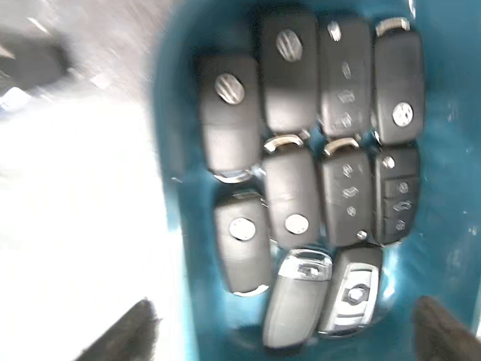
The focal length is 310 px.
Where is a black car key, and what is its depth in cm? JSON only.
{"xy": [398, 57], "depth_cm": 17.7}
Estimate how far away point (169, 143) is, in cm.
11.6
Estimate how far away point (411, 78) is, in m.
0.181
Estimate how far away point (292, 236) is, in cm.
19.1
